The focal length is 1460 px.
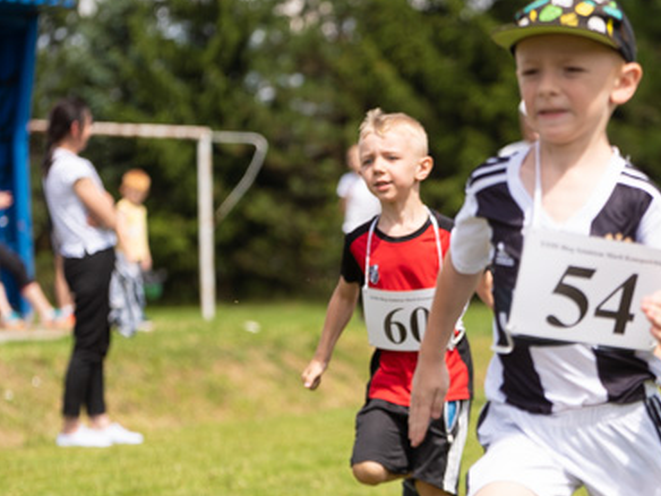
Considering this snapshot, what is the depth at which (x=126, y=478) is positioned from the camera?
969 centimetres

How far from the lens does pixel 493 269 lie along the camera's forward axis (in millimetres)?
3768

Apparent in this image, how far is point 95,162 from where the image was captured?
3422 centimetres

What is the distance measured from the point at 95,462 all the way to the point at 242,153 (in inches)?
1025

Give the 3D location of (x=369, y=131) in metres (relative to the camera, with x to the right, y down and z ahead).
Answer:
(0.17, -0.50, 6.36)

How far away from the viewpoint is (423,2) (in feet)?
126

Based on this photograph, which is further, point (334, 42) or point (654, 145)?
point (334, 42)

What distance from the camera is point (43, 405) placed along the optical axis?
497 inches

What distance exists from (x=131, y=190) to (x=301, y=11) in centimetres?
2459

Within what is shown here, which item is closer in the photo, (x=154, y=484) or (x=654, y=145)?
(x=154, y=484)

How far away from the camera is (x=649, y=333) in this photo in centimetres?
359

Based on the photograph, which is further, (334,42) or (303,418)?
(334,42)

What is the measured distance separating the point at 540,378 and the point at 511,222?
40 cm

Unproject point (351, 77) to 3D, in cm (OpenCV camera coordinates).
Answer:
(55, -416, 3628)

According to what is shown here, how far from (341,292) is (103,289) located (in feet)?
15.7

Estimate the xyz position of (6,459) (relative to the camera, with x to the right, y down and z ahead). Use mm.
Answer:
(-2328, 1528, 10716)

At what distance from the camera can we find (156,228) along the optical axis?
1350 inches

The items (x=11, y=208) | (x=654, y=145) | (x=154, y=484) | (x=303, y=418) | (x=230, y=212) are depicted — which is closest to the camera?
(x=154, y=484)

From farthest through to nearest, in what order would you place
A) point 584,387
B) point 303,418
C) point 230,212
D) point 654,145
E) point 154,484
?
point 230,212 → point 654,145 → point 303,418 → point 154,484 → point 584,387

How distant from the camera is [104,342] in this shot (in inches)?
435

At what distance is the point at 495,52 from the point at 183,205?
827 cm

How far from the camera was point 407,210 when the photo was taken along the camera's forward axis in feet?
21.2

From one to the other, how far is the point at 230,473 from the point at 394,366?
3854mm
